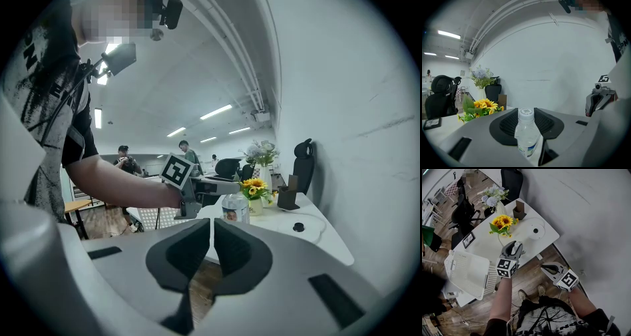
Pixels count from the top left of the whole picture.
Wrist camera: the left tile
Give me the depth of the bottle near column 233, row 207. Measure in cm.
The camera is 22.4 centimeters from the bottle near column 233, row 207.
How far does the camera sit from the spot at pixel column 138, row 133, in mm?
Close to 4524 millimeters.
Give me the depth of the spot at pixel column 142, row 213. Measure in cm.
That's 35.5 centimeters.
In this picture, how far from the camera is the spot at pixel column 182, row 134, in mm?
5868 millimeters from the camera.
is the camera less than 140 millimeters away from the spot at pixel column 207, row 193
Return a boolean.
false
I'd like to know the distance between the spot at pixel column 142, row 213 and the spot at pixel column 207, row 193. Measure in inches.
Close to 12.9 inches.
